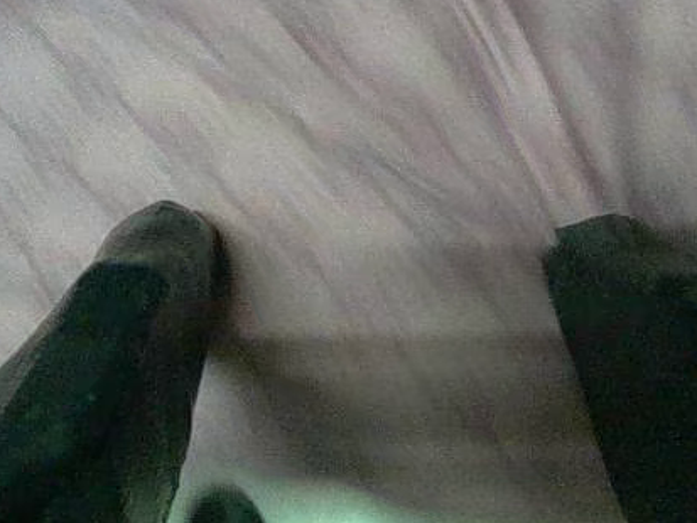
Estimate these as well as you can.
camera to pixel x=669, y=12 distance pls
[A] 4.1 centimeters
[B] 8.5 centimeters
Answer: B
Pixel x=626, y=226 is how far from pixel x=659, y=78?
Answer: 2.0 centimeters.
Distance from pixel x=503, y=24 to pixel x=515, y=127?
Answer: 1.4 centimeters.
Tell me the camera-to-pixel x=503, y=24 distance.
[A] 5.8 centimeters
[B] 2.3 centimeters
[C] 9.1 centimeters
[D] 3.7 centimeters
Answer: C
